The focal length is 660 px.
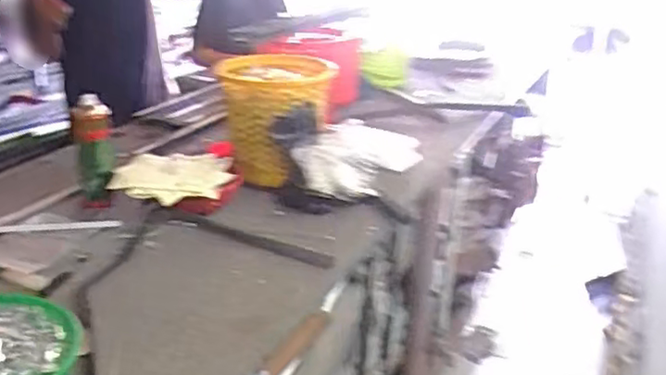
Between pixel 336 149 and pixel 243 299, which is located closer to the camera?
pixel 243 299

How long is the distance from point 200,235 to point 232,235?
0.194 ft

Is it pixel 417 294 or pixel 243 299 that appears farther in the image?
pixel 417 294

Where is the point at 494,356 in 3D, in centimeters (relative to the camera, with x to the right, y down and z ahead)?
(59.6, 63.0, 247.9)

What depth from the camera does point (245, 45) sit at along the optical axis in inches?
63.79

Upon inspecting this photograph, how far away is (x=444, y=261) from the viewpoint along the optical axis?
1871 mm

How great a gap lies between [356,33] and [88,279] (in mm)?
1161

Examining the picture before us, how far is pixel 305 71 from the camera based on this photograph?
1.422 meters

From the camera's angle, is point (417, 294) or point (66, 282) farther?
point (417, 294)

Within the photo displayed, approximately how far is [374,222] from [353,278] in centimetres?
14.0

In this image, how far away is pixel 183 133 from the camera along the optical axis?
1737 millimetres

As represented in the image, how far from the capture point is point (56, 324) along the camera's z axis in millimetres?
811

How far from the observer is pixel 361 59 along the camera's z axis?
2.004 m

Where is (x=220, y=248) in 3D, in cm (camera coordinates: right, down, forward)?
(-20.0, 10.9, 116.3)

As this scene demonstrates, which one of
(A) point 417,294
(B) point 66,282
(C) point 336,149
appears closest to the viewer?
(B) point 66,282

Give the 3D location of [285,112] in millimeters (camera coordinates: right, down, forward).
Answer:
(-93, -146, 1288)

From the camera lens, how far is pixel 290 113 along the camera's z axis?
128.9 cm

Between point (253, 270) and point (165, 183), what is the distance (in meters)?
0.284

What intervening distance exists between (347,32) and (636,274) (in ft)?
3.319

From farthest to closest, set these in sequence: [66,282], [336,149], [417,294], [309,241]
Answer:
[417,294], [336,149], [309,241], [66,282]

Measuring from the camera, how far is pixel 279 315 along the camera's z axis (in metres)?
0.994

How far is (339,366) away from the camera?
1361 mm

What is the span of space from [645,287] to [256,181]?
78.4 cm
